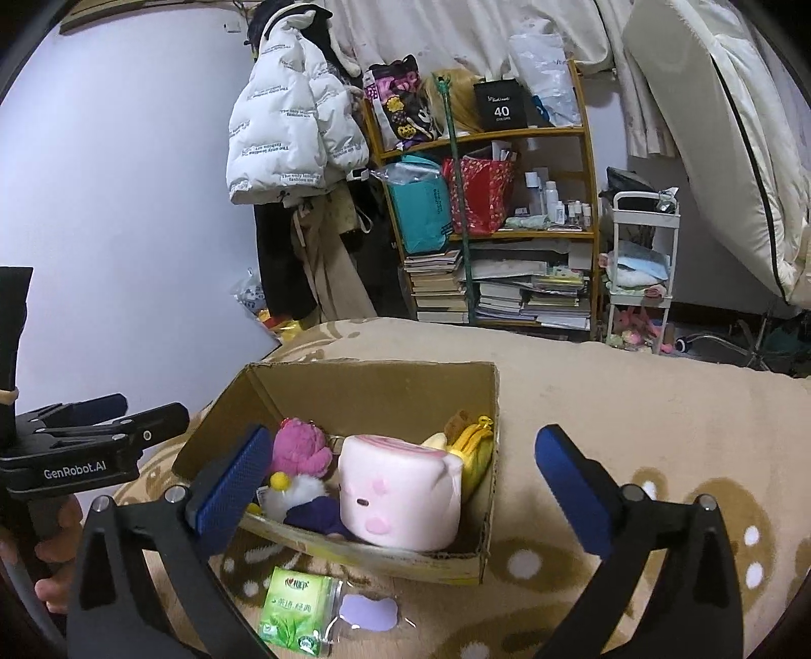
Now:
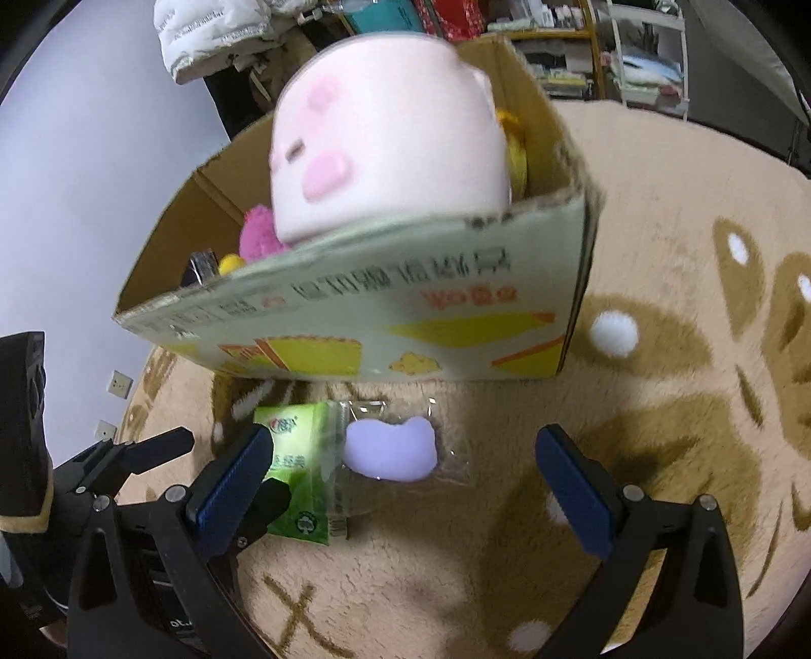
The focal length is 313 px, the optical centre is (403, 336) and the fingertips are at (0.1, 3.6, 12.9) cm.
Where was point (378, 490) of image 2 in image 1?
[359, 632]
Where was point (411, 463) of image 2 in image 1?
[381, 622]
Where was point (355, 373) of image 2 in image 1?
[352, 566]
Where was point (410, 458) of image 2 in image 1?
[381, 620]
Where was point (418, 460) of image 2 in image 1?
[386, 622]
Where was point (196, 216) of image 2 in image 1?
[241, 405]
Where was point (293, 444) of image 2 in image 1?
[304, 597]
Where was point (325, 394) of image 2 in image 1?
[324, 567]
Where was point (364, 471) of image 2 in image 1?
[351, 622]
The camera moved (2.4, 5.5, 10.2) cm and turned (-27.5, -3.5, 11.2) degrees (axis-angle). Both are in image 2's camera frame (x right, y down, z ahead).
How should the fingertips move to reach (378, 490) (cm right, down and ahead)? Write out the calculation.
Match in image 1: (359, 632)
Lens distortion: too large to triangulate
Estimated depth ≈ 13.7 cm
Right of the camera ≈ -1.2 cm
Down from the camera ≈ 7.4 cm
Offset = (right, down, depth) - fingertips = (-1.2, 7.4, 13.7) - (0.1, 3.6, 12.9) = (-1.3, 3.8, 0.8) cm
Between the fingers? no
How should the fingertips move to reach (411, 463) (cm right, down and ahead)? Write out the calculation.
Match in image 1: (381, 622)
Lens distortion: too large to triangulate
Estimated depth ≈ 13.1 cm
Right of the camera ≈ 0.3 cm
Down from the camera ≈ 5.6 cm
Offset = (right, down, depth) - fingertips = (0.3, 5.6, 13.1) - (0.1, 3.6, 12.9) = (0.2, 2.0, 0.2) cm
Between the fingers? no
